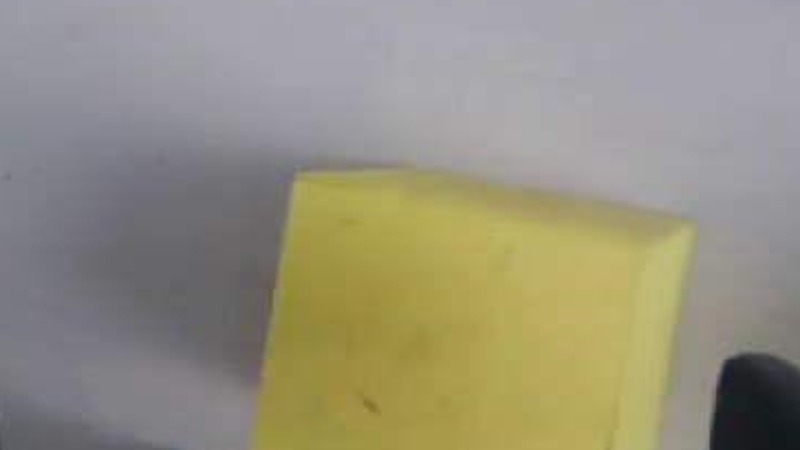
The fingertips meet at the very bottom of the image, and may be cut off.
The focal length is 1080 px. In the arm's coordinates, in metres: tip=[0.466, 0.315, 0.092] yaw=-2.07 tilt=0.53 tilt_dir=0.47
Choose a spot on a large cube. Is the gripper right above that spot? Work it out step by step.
Large cube: pixel (470, 343)
Where the gripper would land: (494, 341)
Error right in the image: about -0.004 m
Error up in the image: about -0.001 m
Image right, in the arm's axes = (cos(yaw), sin(yaw)) = (cos(-2.07), sin(-2.07)) = (-0.479, -0.878)
Image up, in the arm's axes = (-sin(yaw), cos(yaw)) = (0.878, -0.479)
Move = error right * image right + error up * image up = -0.004 * (-0.479, -0.878) + (-0.001) * (0.878, -0.479) = (0.001, 0.004) m
Target = tip + move = (0.466, 0.315) + (0.001, 0.004) = (0.467, 0.319) m
Distance to move = sqrt(0.001^2 + 0.004^2) = 0.004 m
Lined up (within 0.02 m)? 0.004 < 0.02, so yes
